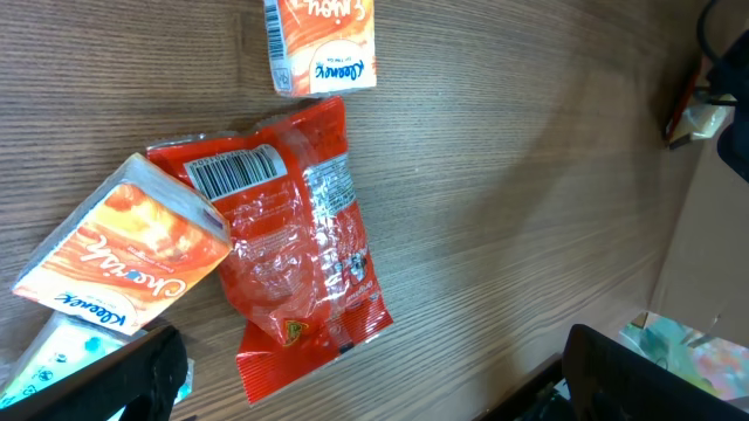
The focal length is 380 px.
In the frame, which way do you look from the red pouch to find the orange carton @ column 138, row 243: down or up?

Down.

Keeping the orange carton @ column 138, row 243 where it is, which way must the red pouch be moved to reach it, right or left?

Left.

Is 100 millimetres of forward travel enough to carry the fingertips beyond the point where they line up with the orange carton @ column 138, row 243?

Yes.

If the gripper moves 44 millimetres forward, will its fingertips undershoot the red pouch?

Yes.

